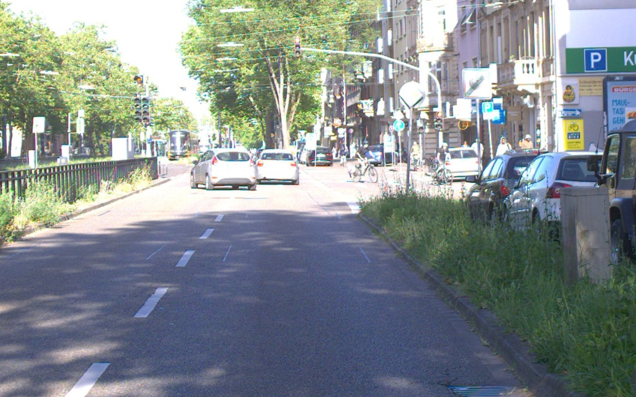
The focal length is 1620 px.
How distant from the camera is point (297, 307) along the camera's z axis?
51.6ft

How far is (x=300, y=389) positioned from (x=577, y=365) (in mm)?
1801

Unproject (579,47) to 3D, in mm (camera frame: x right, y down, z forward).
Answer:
(10453, -5994, 64706)

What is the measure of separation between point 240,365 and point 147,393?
1.40 meters

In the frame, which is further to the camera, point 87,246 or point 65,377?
point 87,246

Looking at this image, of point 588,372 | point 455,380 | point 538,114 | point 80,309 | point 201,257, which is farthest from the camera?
point 538,114

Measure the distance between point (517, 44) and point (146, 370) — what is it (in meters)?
67.8

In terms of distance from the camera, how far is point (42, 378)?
1075 cm

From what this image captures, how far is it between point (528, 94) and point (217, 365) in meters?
61.5

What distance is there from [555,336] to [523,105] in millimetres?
66982

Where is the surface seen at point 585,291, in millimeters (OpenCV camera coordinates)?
(2118, 735, 12873)

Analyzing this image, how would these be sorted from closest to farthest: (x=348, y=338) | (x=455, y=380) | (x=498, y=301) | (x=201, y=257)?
1. (x=455, y=380)
2. (x=348, y=338)
3. (x=498, y=301)
4. (x=201, y=257)

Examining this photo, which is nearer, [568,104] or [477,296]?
[477,296]

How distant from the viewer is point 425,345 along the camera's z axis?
1303 cm

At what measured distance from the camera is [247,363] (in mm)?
11711

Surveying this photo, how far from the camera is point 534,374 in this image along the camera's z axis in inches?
445

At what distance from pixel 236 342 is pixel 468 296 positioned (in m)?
3.62

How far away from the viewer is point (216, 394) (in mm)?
10275

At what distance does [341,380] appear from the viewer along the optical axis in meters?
11.1

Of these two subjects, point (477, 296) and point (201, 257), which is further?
point (201, 257)

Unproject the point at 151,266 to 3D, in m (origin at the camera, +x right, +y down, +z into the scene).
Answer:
(-2.12, 0.86, 20.64)

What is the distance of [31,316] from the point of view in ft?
47.9

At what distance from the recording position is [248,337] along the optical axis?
13301mm
